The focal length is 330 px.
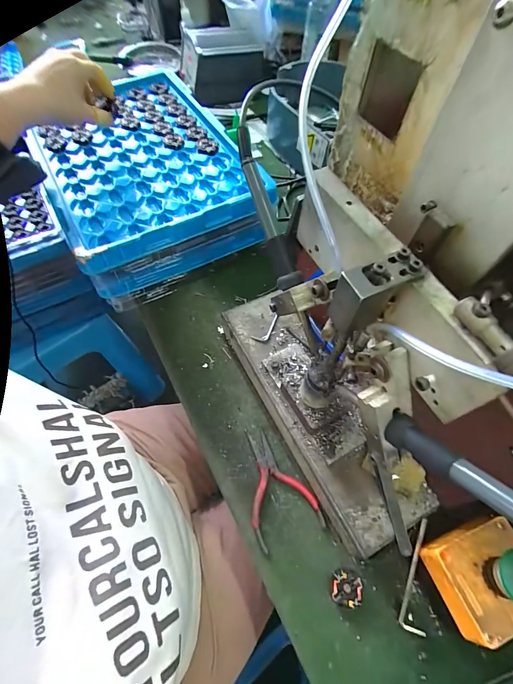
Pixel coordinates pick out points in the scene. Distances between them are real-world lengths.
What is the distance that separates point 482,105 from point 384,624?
404 millimetres

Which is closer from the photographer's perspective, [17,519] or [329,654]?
[17,519]

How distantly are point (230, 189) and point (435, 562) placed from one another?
48.4 centimetres

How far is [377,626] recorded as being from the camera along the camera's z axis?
310 mm

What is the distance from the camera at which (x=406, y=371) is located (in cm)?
21.6

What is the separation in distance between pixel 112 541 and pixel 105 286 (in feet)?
0.96

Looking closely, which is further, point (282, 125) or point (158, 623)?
point (282, 125)

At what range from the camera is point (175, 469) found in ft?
1.68

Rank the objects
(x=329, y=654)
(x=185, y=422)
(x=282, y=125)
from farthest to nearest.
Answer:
(x=282, y=125)
(x=185, y=422)
(x=329, y=654)

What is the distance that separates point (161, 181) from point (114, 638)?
0.49m

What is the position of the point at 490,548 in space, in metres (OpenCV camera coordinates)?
(0.203, 0.179, 0.290)

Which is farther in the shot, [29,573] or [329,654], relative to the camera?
[329,654]

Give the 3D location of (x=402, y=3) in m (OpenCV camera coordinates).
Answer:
(0.084, -0.194, 0.191)

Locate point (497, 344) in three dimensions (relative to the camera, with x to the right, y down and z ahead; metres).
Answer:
(0.115, 0.001, 0.159)

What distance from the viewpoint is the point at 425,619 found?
0.31 m

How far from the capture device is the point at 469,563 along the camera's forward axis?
0.28 metres

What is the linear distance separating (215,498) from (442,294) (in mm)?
537

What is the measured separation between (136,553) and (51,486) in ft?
0.29

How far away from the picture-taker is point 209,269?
50.5cm

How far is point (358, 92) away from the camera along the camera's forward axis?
244 millimetres

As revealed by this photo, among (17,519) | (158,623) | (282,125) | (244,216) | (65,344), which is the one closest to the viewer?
(17,519)

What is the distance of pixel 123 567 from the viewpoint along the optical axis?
0.841ft

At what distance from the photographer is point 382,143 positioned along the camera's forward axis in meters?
0.24
